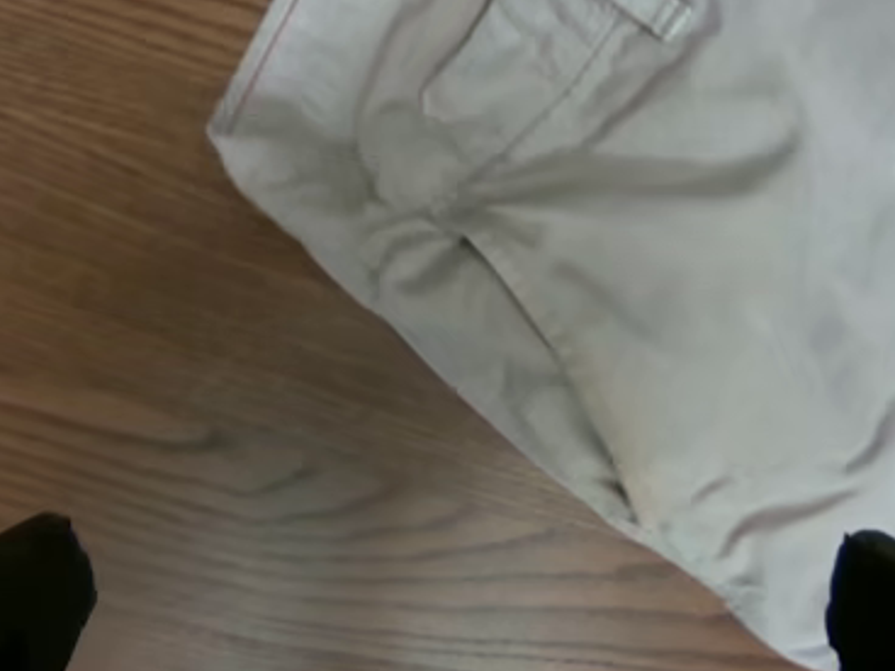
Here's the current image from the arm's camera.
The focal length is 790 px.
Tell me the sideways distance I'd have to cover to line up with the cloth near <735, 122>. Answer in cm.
Lining my fingers up with the cloth near <735, 122> takes a sideways move of 9.7 centimetres to the right.
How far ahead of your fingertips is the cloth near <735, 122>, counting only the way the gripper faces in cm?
The forward distance from the fingertips along the gripper's pointing direction to the cloth near <735, 122> is 20.3 centimetres.
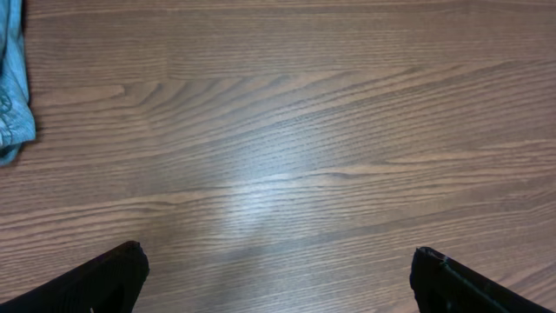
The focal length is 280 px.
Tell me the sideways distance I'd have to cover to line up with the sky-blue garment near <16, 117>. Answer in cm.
Lining my fingers up with the sky-blue garment near <16, 117> takes a sideways move of 23.6 centimetres to the left.
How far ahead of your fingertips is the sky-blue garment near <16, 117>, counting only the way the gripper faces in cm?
The forward distance from the fingertips along the gripper's pointing direction to the sky-blue garment near <16, 117> is 17.0 centimetres.
